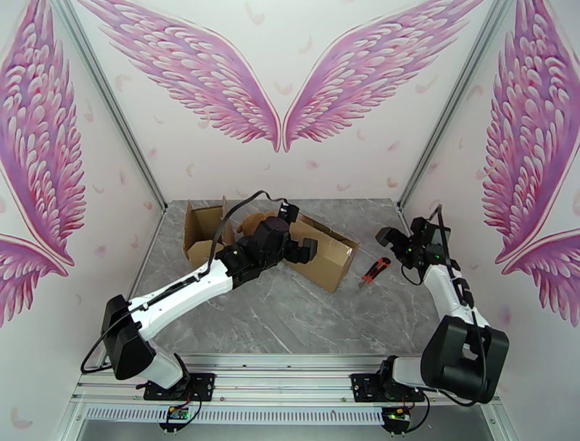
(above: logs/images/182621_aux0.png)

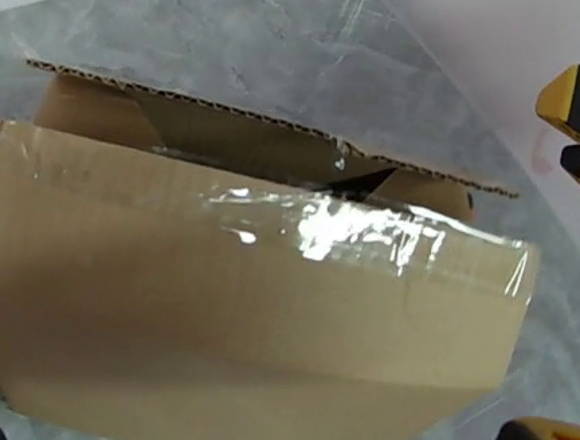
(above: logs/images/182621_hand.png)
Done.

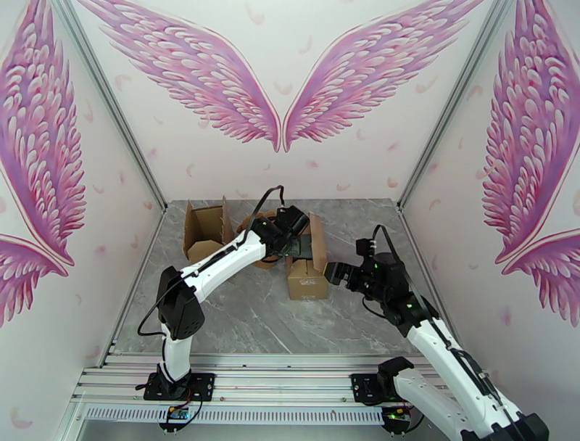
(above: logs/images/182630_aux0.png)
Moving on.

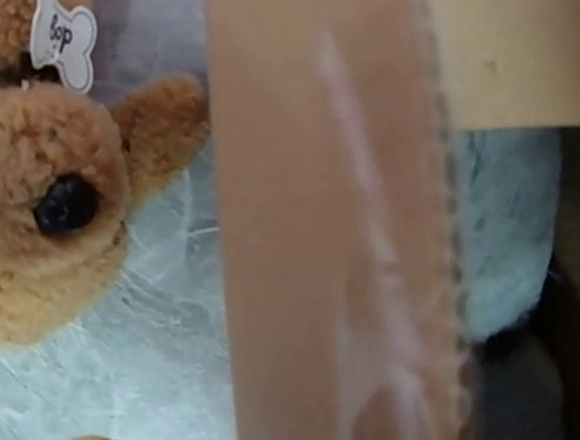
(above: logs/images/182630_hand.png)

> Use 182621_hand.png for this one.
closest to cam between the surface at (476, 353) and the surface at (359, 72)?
The surface at (476, 353).
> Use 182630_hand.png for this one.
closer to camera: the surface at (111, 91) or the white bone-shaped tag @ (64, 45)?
The white bone-shaped tag @ (64, 45).
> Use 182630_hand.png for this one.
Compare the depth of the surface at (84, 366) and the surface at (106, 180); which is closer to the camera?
The surface at (106, 180).
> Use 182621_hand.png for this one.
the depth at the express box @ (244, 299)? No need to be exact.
Approx. 20 centimeters.
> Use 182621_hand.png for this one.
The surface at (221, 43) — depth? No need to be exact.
Approx. 54 centimeters.
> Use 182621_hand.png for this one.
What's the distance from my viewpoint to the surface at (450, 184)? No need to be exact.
Approx. 29 centimeters.
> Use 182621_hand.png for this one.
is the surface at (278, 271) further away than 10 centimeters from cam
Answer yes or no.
Yes.
